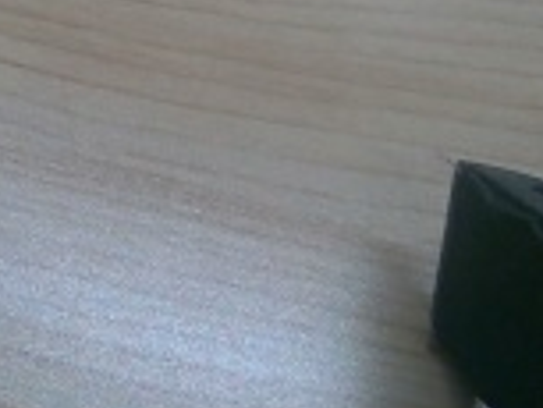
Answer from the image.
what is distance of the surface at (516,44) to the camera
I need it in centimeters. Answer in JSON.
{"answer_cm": 13.8}
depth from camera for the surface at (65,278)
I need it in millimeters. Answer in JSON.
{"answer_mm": 104}
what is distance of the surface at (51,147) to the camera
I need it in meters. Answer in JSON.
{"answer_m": 0.112}
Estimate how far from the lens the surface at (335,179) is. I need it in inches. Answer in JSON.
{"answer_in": 4.7}
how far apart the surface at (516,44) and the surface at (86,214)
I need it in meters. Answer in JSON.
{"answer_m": 0.077}
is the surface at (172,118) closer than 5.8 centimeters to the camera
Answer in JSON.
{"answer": false}
